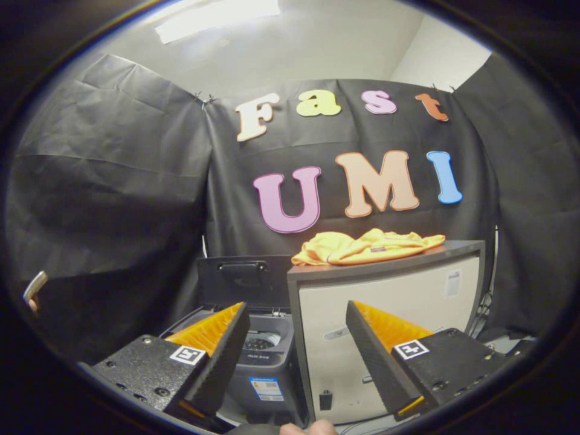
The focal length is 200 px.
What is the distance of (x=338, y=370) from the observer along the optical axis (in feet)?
0.832

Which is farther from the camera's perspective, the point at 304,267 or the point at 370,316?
the point at 304,267

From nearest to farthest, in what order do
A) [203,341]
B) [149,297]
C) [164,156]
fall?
[203,341] → [149,297] → [164,156]

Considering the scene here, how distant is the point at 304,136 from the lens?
82.7 centimetres

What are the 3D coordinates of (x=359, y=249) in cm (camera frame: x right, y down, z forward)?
(12.5, 6.5, 33.6)

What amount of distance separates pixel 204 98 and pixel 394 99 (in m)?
1.096

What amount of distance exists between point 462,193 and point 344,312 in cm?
89.3

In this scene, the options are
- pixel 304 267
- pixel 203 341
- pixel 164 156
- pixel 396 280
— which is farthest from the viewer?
pixel 164 156

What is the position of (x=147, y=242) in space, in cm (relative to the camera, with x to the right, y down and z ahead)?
(-46.8, 8.7, 52.2)

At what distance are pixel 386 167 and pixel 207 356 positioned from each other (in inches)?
33.64

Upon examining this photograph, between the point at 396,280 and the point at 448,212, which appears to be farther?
the point at 448,212

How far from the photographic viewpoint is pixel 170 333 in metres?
0.411

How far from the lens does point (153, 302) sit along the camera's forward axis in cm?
49.7

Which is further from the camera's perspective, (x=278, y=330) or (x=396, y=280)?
(x=278, y=330)

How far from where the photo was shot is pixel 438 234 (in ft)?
2.207

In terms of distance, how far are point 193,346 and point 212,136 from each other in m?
1.029

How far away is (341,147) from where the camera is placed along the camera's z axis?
0.791 m

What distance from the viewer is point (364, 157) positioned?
74.5 centimetres

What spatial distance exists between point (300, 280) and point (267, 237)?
58.5 centimetres

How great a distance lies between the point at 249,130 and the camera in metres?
0.863

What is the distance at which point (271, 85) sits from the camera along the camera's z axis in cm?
91.8

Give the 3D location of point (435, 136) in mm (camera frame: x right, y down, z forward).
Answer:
(734, -494, 729)

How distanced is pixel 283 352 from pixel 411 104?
135.5cm
